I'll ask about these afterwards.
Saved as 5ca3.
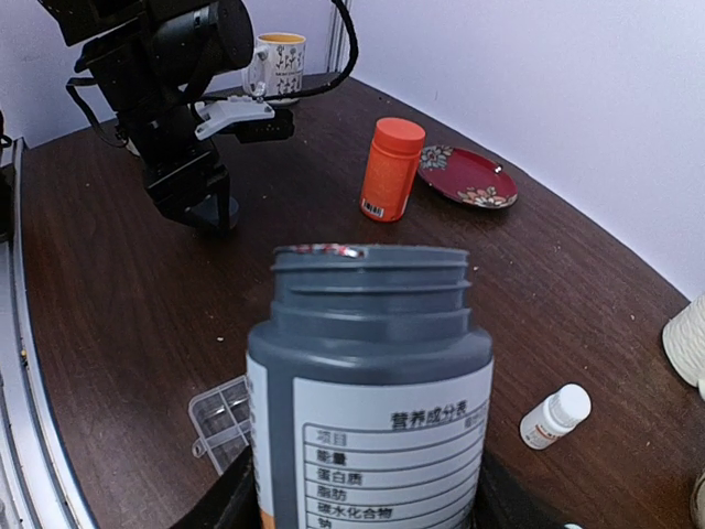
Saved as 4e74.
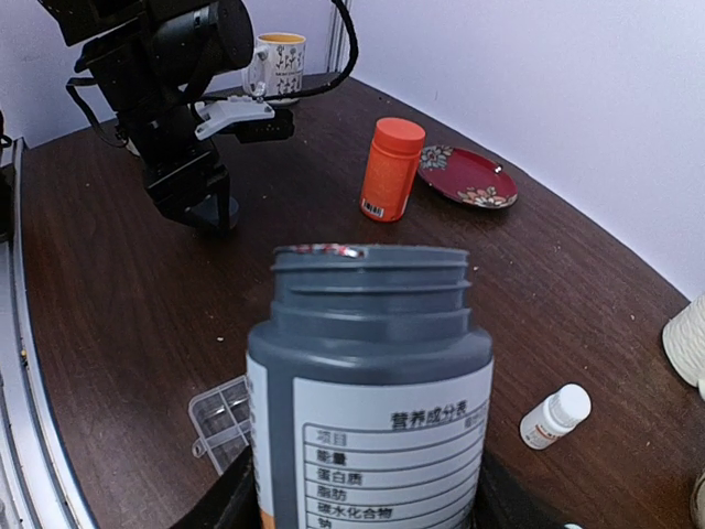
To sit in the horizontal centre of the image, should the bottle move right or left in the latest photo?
Left
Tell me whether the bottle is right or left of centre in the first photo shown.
Right
